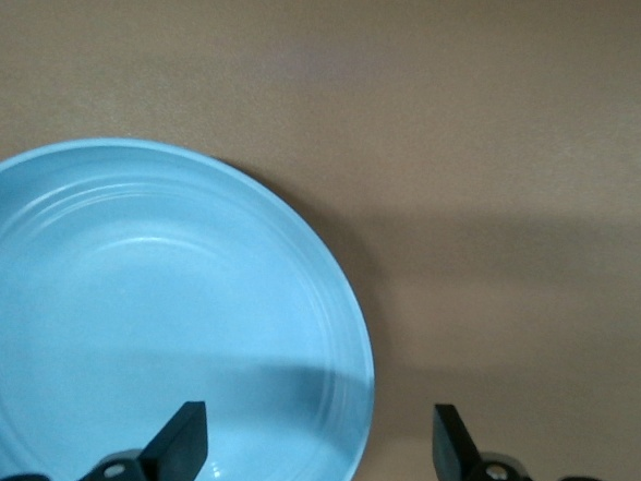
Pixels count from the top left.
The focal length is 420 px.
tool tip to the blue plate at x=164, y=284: 3.6 inches
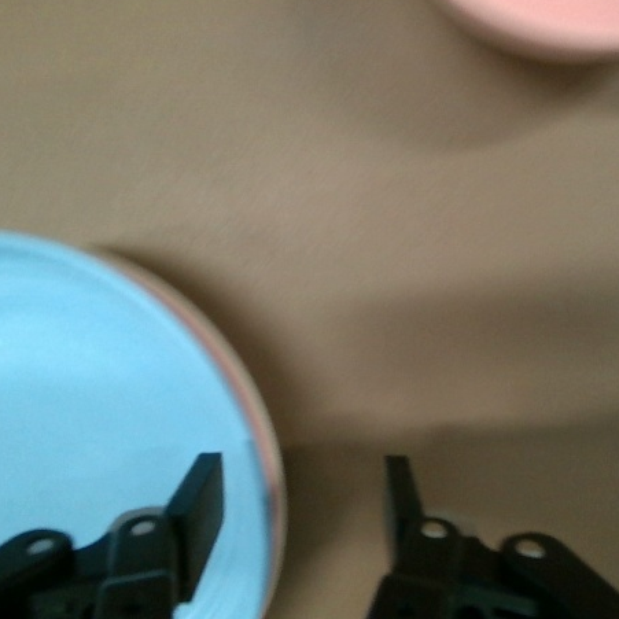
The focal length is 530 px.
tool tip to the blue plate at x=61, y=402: 4.7 inches
